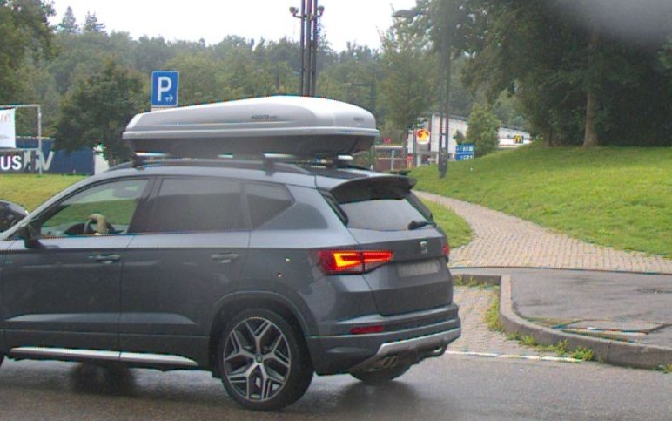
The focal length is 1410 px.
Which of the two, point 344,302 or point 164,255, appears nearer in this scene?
point 344,302

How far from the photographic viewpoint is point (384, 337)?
29.2 feet

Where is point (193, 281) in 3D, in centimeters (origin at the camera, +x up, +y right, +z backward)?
(-44, -94, -945)

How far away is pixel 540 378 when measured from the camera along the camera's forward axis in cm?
1066

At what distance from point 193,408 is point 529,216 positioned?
21.8 m

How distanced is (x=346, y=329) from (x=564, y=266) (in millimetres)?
11845

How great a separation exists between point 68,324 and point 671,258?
13.2 m

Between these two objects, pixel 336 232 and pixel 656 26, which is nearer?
pixel 336 232

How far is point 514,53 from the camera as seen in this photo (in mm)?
48948

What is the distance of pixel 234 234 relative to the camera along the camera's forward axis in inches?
371

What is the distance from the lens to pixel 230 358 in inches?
368

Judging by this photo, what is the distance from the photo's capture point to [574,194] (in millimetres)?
31634

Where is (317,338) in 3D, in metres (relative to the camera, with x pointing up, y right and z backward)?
(-0.78, -0.11, -9.09)

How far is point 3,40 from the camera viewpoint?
52.7 m

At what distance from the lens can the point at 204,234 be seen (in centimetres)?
956

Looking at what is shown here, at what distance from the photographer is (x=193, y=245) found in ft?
31.2

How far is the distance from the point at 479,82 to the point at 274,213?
47.0 meters

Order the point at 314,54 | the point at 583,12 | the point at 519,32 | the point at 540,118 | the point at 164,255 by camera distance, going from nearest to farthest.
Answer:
the point at 164,255, the point at 314,54, the point at 583,12, the point at 519,32, the point at 540,118

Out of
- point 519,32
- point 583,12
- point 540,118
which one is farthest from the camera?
point 540,118

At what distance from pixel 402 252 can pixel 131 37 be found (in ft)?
55.1

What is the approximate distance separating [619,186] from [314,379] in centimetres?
2315

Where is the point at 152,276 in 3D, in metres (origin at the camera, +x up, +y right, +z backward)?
(-0.42, -1.24, -9.69)

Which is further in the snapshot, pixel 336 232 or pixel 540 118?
pixel 540 118
